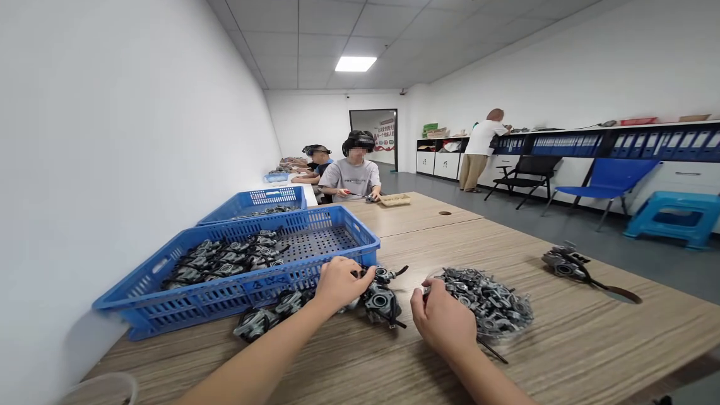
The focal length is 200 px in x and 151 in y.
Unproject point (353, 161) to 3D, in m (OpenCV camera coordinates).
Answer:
(-0.056, -0.426, 1.589)

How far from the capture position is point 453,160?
15.146ft

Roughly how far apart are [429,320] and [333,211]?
2.036 feet

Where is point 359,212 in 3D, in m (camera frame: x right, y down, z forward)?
(-0.007, 0.080, 1.149)

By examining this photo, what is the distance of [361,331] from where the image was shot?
0.40m

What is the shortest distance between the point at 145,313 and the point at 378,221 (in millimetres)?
831

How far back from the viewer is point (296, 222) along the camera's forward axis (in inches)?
35.18

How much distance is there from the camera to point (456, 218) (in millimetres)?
947

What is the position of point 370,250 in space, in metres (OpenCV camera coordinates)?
(0.028, 0.166, 0.524)

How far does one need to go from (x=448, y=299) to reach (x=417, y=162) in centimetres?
599.5

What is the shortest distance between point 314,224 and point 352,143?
90.9 centimetres

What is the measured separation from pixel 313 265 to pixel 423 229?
551 millimetres

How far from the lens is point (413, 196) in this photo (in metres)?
1.28

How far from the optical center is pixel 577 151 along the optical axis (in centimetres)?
262.9

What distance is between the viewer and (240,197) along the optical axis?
49.36 inches

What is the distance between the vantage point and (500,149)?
3.42 meters

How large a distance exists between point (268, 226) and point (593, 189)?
152.05 inches

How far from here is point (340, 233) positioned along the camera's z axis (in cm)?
83.9
